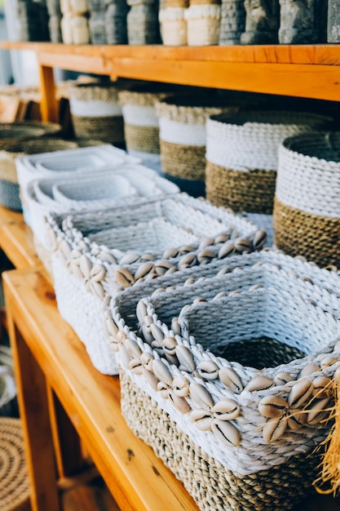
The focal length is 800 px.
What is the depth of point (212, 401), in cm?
114.4
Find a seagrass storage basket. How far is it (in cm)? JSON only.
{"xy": [133, 256], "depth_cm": 143.4}
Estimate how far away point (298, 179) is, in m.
1.50
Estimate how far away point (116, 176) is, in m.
1.95
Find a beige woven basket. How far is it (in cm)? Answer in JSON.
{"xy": [187, 134], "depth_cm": 195.0}
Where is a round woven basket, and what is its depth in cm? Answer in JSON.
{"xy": [249, 155], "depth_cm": 169.4}
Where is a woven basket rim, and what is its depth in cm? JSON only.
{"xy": [271, 117], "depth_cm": 192.5}
